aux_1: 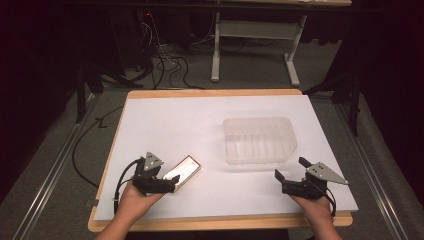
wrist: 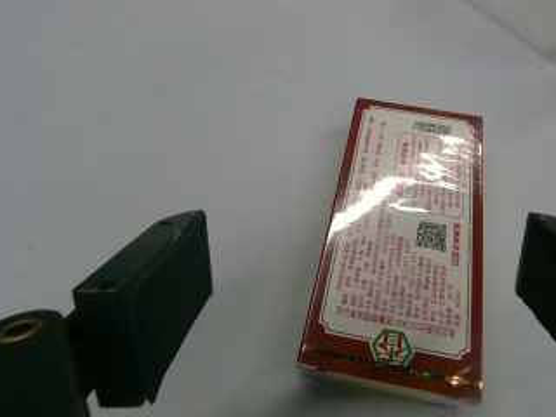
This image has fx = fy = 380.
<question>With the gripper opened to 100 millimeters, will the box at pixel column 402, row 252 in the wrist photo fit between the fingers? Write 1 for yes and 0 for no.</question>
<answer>1</answer>
